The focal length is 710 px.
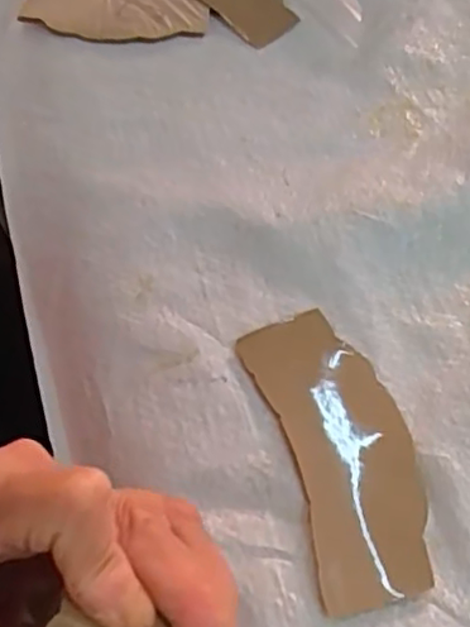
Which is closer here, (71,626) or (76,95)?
(71,626)

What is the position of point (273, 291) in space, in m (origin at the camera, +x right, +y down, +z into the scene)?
(0.018, -0.011, 0.326)

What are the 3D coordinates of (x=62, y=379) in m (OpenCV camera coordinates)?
(-0.076, 0.027, 0.333)

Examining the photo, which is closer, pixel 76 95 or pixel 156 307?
pixel 156 307

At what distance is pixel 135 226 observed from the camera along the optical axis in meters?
0.343

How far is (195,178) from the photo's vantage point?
0.354 metres

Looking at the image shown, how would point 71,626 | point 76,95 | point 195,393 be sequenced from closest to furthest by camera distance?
point 71,626
point 195,393
point 76,95

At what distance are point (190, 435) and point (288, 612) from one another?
2.85 inches

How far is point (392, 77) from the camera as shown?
392mm

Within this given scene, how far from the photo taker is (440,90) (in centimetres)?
39.1

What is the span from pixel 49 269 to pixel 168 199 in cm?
6.8

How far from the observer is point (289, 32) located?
41.5cm

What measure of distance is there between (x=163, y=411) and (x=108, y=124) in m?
0.162

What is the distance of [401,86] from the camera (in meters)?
0.390

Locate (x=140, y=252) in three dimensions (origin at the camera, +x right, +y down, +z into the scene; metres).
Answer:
(-0.043, -0.030, 0.337)

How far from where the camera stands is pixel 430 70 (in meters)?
0.399

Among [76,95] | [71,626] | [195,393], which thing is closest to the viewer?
[71,626]

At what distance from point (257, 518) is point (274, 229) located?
0.127m

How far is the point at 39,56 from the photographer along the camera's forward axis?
0.416 m

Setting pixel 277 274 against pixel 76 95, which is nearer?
pixel 277 274

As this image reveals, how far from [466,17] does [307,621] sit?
0.359m

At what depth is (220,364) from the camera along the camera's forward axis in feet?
1.012

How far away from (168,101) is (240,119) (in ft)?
0.135
